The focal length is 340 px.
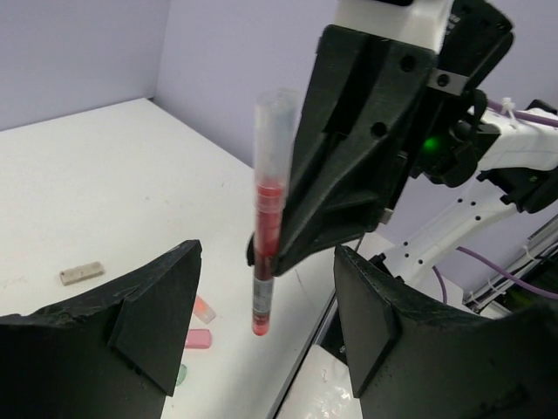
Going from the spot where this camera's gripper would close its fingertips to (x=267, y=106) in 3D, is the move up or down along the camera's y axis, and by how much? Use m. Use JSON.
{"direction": "up", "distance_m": 0.045}

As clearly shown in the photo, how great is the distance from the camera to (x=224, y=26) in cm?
79.3

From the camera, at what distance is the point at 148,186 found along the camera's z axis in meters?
0.692

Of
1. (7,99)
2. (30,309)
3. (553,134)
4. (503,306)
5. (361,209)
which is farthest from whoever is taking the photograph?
(503,306)

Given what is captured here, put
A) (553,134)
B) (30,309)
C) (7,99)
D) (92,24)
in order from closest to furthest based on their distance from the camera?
1. (553,134)
2. (30,309)
3. (7,99)
4. (92,24)

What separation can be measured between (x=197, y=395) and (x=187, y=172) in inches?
18.70

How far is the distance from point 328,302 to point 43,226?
50.3 centimetres

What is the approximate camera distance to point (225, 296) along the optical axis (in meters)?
0.572

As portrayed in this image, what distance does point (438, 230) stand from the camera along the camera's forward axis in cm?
50.4

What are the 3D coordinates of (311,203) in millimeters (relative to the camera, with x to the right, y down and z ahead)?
(14, -4, 151)

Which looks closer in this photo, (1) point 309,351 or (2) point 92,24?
(1) point 309,351

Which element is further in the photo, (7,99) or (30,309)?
(7,99)

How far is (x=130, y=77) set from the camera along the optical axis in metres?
0.858

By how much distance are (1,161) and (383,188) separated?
0.688m

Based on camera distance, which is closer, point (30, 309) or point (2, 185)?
point (30, 309)

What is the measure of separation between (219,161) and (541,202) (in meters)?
0.649

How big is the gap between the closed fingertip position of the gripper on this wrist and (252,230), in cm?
56.6

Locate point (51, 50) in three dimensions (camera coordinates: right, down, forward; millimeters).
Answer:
(-434, -310, 647)

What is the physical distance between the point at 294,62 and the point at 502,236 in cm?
58.9

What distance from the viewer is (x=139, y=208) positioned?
641mm

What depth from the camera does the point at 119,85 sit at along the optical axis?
842mm

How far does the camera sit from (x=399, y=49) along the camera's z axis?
0.519ft

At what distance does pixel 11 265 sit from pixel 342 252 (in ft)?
1.727

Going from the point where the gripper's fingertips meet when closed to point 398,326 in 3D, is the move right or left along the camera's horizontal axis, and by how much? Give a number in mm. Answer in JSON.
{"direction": "right", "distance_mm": 30}

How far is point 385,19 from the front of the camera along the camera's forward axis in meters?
0.172

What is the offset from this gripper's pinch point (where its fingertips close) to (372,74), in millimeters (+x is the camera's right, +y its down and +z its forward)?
(53, -86, 21)

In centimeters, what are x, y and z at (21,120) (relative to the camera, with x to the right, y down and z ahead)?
(-51.6, -18.4, 67.8)
